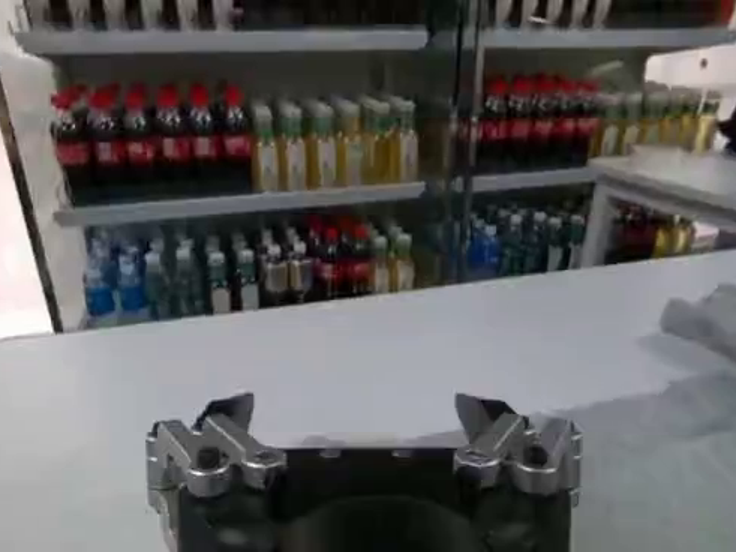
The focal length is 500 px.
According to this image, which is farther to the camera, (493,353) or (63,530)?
(493,353)

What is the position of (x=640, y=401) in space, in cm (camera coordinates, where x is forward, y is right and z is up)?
(37.7, 19.9, -9.2)

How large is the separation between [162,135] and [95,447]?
0.93m

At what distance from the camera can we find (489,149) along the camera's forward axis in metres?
1.39

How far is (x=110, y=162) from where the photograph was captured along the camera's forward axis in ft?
3.47

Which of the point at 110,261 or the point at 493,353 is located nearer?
the point at 493,353

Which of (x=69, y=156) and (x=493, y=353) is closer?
(x=493, y=353)

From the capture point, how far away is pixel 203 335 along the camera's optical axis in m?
0.44

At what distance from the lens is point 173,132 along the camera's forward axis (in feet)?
3.56

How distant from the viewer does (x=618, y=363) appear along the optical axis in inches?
16.63

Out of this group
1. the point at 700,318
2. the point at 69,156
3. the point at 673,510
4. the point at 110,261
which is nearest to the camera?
the point at 673,510

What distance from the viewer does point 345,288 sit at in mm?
1356

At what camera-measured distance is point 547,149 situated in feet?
4.74

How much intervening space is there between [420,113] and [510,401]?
3.448 feet

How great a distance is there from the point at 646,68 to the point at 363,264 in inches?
52.30

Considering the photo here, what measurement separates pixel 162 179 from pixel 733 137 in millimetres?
1445

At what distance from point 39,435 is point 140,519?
0.12 meters

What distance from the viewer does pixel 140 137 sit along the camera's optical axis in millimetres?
1063

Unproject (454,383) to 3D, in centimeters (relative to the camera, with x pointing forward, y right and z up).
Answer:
(38.9, 6.7, -8.3)

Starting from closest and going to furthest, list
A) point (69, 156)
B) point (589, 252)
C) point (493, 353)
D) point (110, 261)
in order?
1. point (493, 353)
2. point (69, 156)
3. point (110, 261)
4. point (589, 252)

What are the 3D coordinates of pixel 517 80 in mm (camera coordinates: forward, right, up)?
(1455, 425, 558)

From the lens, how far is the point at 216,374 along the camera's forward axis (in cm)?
38.7

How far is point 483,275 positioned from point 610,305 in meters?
0.96
